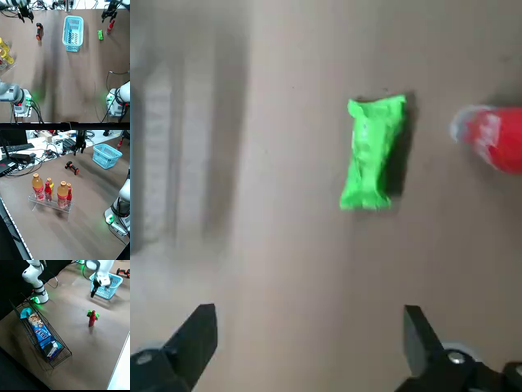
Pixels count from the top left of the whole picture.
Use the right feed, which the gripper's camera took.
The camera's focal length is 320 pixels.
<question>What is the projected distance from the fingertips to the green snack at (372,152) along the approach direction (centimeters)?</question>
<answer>17.9</answer>
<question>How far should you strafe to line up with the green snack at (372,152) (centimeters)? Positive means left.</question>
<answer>-5.2</answer>
